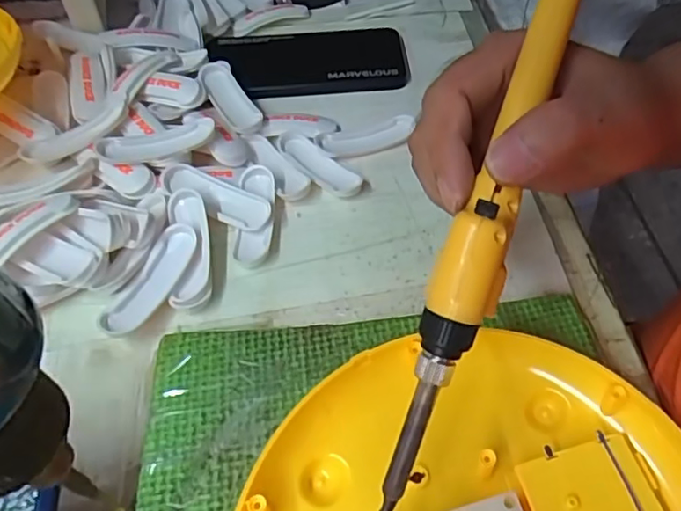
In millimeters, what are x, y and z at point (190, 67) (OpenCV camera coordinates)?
(-109, -139, 426)

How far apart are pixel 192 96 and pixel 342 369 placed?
0.798 ft

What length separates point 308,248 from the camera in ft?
1.150

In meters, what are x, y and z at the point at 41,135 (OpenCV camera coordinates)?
(-0.195, -0.081, 0.395)

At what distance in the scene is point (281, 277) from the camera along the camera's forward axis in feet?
1.117

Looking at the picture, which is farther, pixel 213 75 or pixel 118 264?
pixel 213 75

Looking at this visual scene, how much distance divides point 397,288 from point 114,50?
279 millimetres

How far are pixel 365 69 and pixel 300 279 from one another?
0.188 metres

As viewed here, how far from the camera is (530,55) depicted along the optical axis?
0.211 m

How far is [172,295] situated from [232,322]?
0.036 meters

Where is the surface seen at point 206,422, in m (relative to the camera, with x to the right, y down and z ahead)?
(-0.060, 0.075, 0.277)

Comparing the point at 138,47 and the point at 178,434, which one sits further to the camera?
the point at 138,47

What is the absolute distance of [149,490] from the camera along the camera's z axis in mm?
262

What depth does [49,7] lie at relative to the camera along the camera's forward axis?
478 millimetres

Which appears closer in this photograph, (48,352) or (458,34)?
(48,352)

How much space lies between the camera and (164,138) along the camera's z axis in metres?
0.379

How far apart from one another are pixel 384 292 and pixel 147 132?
190 millimetres

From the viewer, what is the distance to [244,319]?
325 mm

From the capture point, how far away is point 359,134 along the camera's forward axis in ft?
1.319

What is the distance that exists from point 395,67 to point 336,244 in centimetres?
16.7

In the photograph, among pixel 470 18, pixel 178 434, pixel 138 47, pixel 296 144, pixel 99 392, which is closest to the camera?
pixel 178 434

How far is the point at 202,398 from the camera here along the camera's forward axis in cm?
28.3

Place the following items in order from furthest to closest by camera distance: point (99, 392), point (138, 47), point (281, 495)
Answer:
point (138, 47) → point (99, 392) → point (281, 495)
